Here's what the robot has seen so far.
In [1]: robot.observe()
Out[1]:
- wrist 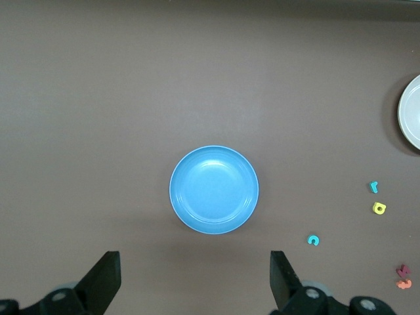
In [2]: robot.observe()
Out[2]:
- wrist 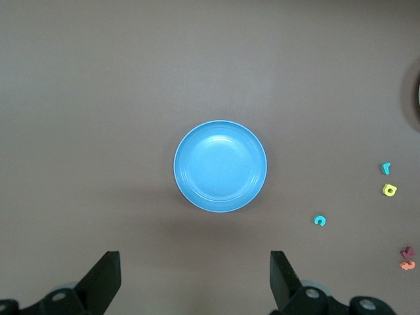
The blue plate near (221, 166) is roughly 20 cm across.
